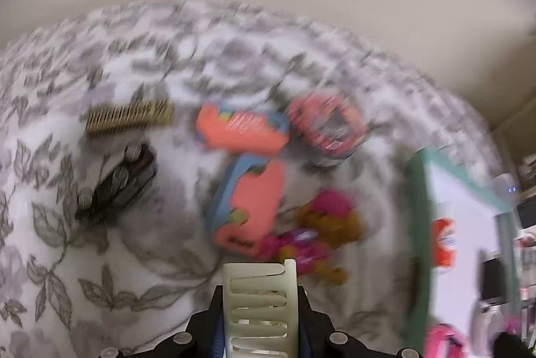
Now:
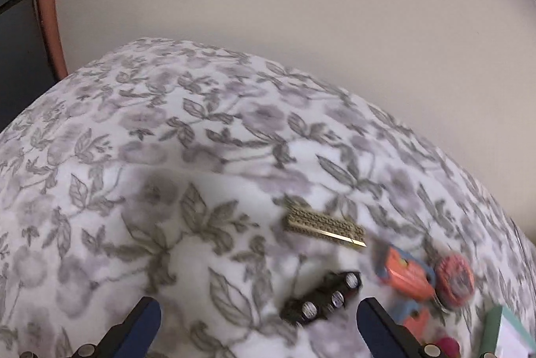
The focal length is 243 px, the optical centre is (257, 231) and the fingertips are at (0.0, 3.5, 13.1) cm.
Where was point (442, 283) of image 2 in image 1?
[299, 127]
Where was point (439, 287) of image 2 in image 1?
[297, 133]
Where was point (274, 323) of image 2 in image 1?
[83, 232]
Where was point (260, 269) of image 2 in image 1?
[69, 184]
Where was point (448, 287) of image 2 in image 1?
[311, 130]
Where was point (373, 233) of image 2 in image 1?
[191, 104]
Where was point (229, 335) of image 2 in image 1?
[52, 259]
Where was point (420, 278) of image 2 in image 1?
[256, 126]
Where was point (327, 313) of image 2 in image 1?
[113, 198]
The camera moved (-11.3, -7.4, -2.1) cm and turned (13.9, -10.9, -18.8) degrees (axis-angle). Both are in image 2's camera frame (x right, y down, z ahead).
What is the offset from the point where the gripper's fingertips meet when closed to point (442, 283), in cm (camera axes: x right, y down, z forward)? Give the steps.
Match in image 1: (299, 127)
Lens distortion: too large to triangulate
Depth by eye ≈ 19.9 cm
Right of the camera ≈ 19.7 cm
Down from the camera ≈ 5.5 cm
From the fingertips = (right, down, depth) - fingertips = (19.7, 5.5, 19.9) - (0.0, 3.5, 13.1) = (19.7, 2.0, 6.8) cm
Would closing now pinch that exact spot? no
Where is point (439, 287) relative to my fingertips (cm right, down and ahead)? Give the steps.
Match in image 1: (297, 133)
Lens distortion: too large to triangulate
Depth by eye ≈ 20.0 cm
Right of the camera ≈ 19.4 cm
Down from the camera ≈ 6.0 cm
From the fingertips = (right, down, depth) - fingertips = (19.4, 6.0, 20.0) - (0.0, 3.5, 13.1) = (19.4, 2.5, 6.9) cm
Would closing now pinch that exact spot? no
